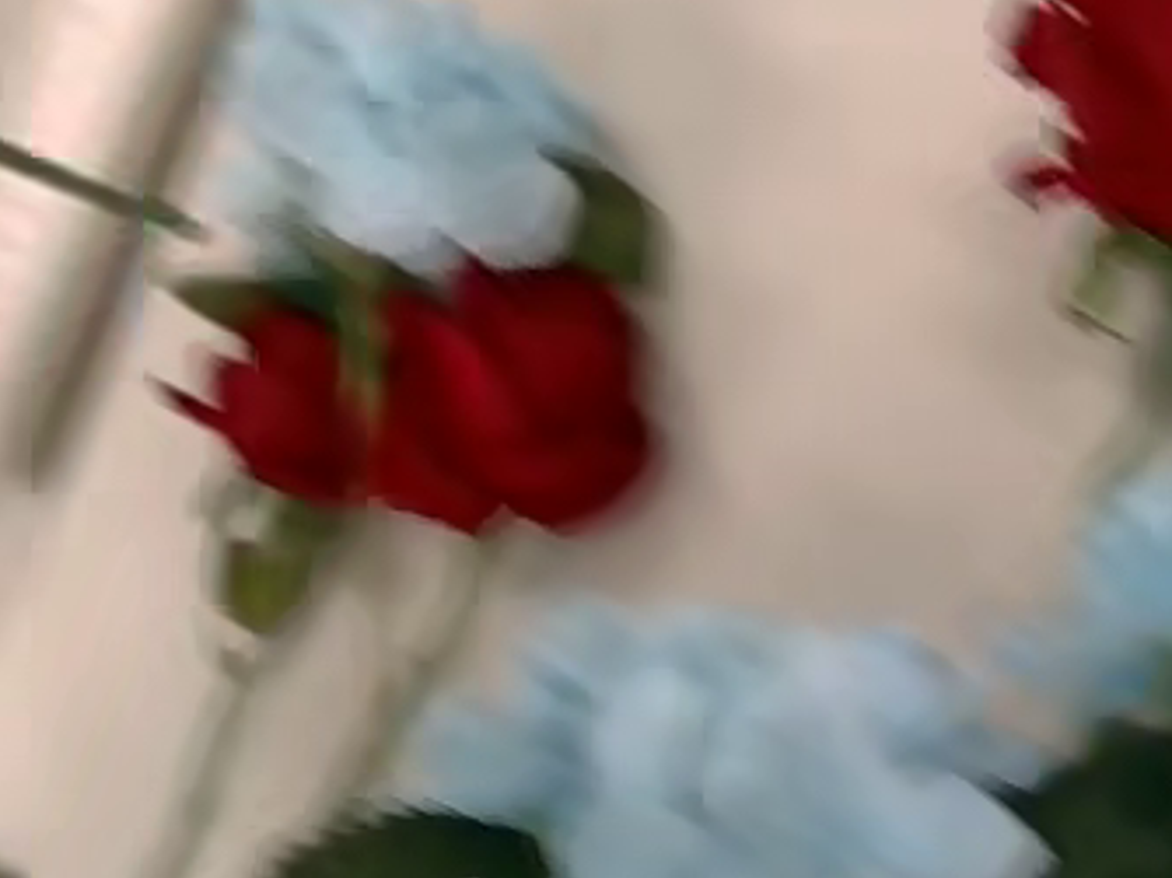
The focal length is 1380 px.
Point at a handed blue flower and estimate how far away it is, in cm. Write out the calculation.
Location: (365, 110)
Endpoints: (401, 262), (426, 4)
Size in the image = √((426 − 401)² + (262 − 4)²) = 259 px
True size ≈ 7.7 cm
Distance from the camera = focal length × true size / size in the image = 1380 × 7.7 / 259 = 41.0 cm
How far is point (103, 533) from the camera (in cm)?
66.2
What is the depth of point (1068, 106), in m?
0.272
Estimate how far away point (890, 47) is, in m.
0.388
